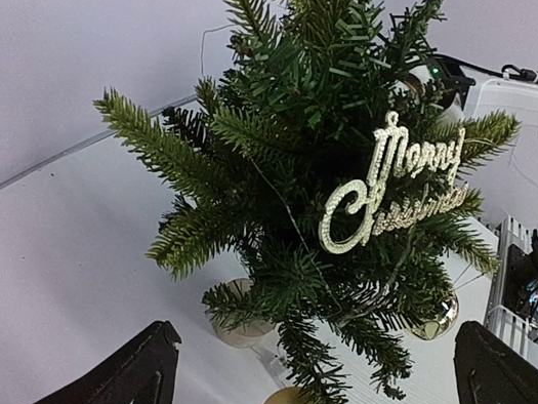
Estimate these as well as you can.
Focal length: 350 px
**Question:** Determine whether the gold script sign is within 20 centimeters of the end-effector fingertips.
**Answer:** Yes.

